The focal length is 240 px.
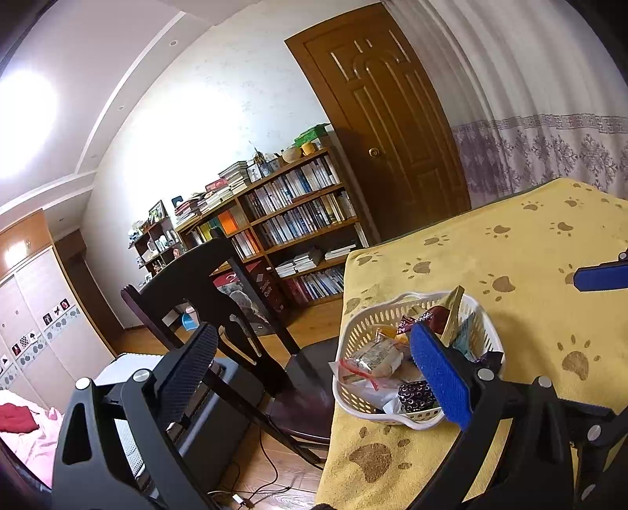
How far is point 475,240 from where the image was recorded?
1.426ft

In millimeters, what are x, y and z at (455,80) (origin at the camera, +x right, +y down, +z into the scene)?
(836, -1030, 929)

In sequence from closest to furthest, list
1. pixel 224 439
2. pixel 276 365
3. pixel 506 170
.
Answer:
pixel 276 365 → pixel 224 439 → pixel 506 170

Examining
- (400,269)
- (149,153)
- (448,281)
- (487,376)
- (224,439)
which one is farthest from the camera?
(149,153)

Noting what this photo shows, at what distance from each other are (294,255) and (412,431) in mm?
1862

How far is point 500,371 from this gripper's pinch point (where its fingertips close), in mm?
168

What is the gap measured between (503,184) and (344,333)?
1.448m

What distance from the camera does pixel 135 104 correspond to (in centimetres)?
190.9

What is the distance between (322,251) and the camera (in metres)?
1.981

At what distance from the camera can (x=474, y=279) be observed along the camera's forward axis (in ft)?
1.128

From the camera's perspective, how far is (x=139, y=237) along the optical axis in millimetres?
2454

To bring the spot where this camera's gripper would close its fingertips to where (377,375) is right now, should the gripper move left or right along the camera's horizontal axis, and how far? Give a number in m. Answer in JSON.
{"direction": "right", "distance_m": 0.059}

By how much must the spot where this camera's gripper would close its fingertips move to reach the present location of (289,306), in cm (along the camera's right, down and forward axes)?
(-18.9, 39.5, 193.0)

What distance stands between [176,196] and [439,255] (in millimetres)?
2540

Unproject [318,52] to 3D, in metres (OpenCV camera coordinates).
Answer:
(0.052, -1.550, 1.338)

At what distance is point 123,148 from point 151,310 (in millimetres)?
3100

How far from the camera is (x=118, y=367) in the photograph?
1.429 m

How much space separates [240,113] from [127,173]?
189.6cm

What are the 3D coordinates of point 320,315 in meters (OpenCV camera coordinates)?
(0.066, 0.459, 1.881)

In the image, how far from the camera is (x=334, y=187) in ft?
5.178

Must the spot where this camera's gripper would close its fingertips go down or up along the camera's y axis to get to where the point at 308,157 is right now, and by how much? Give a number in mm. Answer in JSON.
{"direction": "up", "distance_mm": 700}

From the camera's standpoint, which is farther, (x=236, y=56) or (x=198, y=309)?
(x=236, y=56)

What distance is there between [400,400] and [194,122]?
246.2 centimetres

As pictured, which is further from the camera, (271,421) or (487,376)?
(271,421)

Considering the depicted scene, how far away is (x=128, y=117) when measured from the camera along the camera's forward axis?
197.5 centimetres

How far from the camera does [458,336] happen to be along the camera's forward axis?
20.2cm
